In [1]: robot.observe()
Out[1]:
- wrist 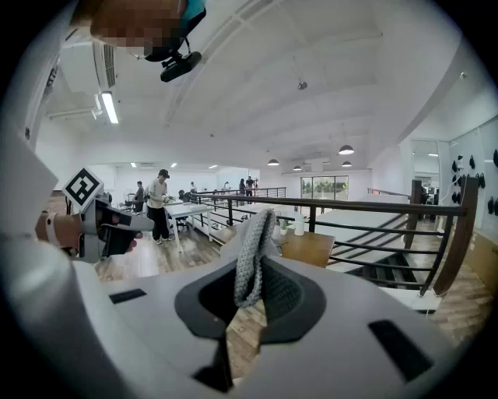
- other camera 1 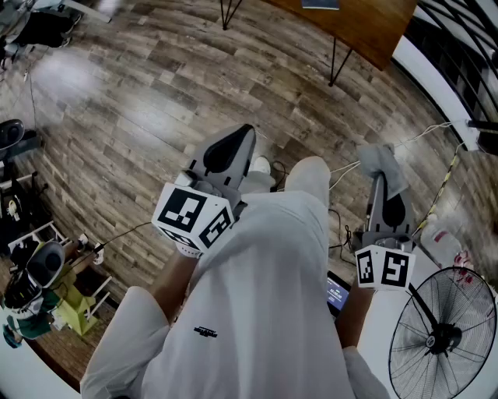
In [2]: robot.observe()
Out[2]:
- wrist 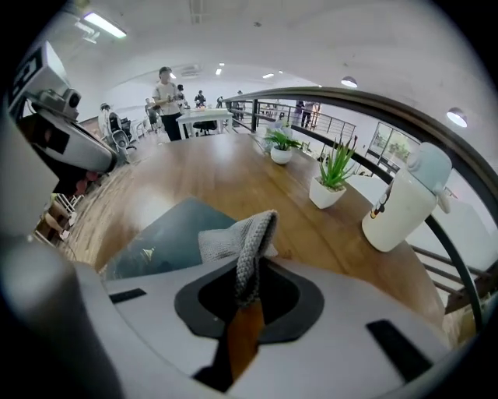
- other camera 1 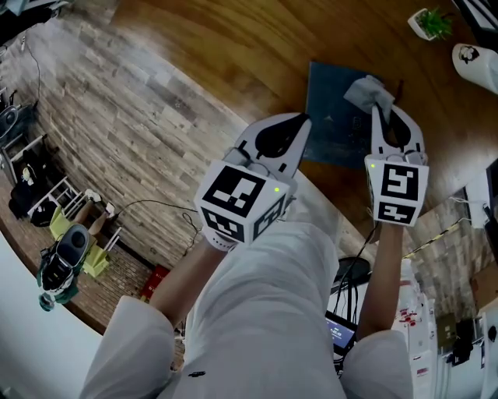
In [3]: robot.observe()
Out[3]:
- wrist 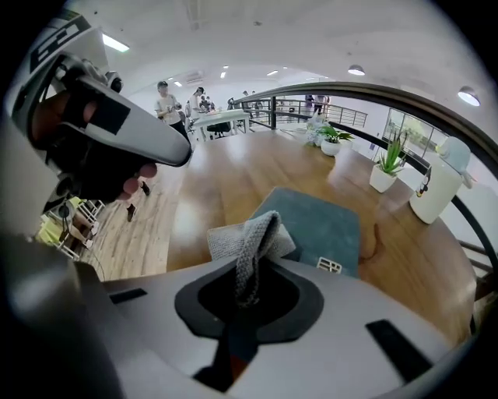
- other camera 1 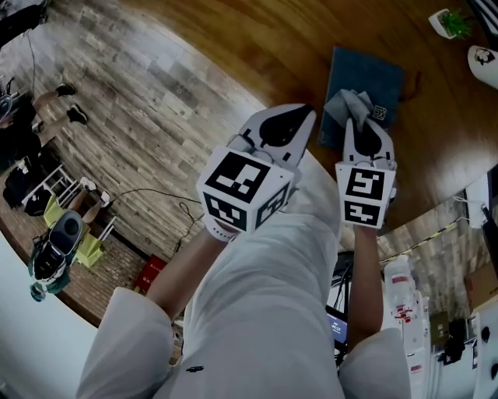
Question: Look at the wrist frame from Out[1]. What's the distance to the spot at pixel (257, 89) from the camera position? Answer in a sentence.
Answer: It's about 235 cm away.

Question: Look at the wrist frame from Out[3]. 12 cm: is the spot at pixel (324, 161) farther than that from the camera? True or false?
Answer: true

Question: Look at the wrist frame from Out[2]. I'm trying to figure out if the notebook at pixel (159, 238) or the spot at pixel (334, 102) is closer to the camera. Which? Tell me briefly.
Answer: Closer: the notebook at pixel (159, 238)

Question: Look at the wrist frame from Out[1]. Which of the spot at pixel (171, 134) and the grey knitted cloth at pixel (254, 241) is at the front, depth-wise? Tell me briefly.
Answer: Closer: the grey knitted cloth at pixel (254, 241)

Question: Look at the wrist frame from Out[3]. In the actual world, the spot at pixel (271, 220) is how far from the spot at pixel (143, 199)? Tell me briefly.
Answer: Around 219 cm, point to point.

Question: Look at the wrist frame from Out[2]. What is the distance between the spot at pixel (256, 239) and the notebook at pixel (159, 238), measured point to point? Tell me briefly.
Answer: Around 14 cm, point to point.

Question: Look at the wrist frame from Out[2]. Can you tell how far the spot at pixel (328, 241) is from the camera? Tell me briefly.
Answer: Approximately 16 cm.

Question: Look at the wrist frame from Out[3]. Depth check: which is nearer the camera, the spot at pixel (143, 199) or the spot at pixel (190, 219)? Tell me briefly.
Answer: The spot at pixel (190, 219), by the look of it.

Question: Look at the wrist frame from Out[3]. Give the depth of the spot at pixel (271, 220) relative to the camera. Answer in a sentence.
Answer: It's 10 cm away.

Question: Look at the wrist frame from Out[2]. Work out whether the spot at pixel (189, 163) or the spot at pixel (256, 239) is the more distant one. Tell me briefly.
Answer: The spot at pixel (189, 163), I'd say.

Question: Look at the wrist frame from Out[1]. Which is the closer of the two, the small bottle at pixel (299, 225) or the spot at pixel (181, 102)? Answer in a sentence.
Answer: The small bottle at pixel (299, 225) is closer.

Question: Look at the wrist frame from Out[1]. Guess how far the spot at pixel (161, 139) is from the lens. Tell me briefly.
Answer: 310 cm or so.

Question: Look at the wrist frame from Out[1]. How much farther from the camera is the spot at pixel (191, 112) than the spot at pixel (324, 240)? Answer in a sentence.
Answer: The spot at pixel (191, 112) is 200 cm farther back.

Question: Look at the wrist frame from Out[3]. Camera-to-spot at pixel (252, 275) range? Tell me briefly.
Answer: 8 cm or so.

